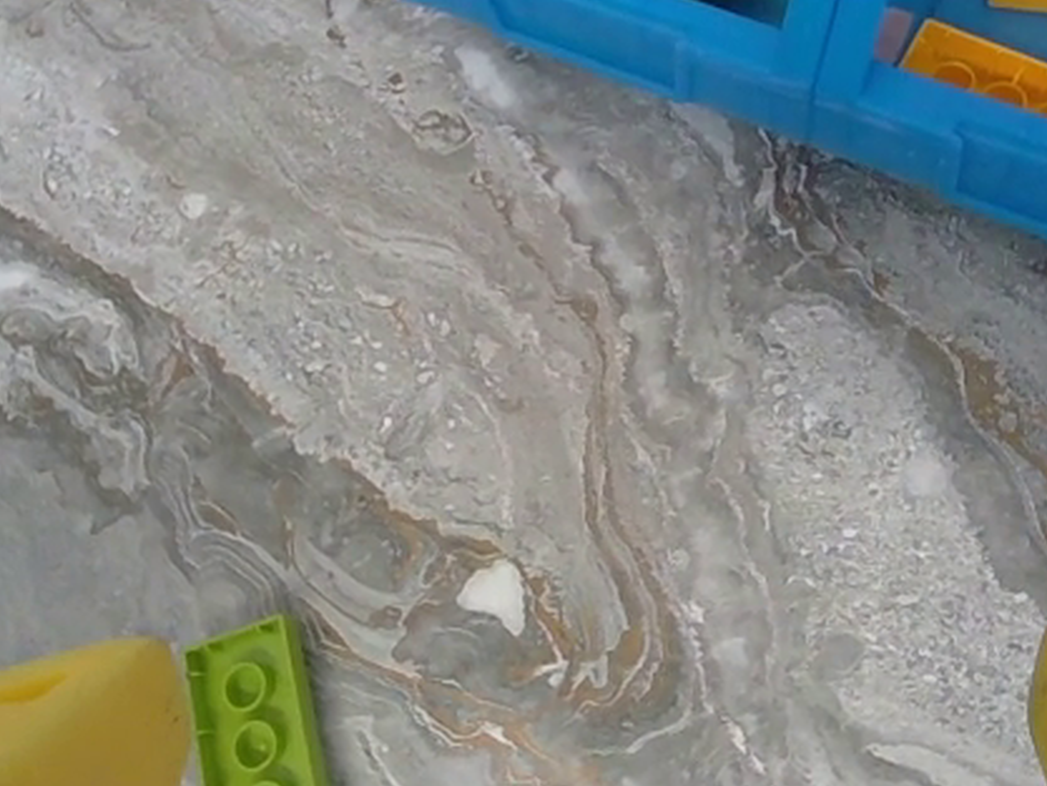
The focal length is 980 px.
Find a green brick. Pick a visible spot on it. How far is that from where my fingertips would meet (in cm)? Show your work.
Where the fingertips would meet: at (607, 676), depth ≈ 9.3 cm
Green brick: at (254, 744), depth ≈ 27.1 cm
Forward = object depth − fingertip depth = 27.1 − 9.3 = 17.8 cm
Right of the fingertips ≈ -9.6 cm
Down from the fingertips ≈ 8.7 cm
Straight-line distance = √(forward² + right² + down²) = √(17.8² + (-9.6)² + 8.7²) = 22.0 cm
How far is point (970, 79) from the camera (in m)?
0.294
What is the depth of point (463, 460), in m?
0.301
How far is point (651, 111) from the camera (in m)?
0.336
